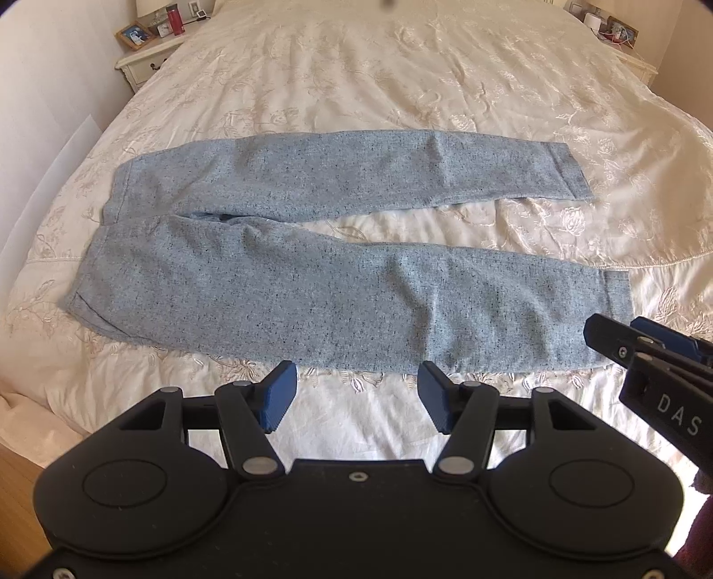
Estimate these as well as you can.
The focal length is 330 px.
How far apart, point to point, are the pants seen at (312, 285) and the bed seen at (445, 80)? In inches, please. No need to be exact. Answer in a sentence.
From the pants seen at (312, 285) to the bed seen at (445, 80) it is 22 inches.
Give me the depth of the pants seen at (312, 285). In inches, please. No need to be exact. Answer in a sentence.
Along the camera's viewing axis, the pants seen at (312, 285) is 16 inches out.
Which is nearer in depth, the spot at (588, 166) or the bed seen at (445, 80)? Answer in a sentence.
Between the spot at (588, 166) and the bed seen at (445, 80), the one closer to the camera is the spot at (588, 166).
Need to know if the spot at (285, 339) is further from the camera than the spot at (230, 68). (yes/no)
no
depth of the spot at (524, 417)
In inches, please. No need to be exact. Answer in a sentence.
The depth of the spot at (524, 417) is 3 inches.
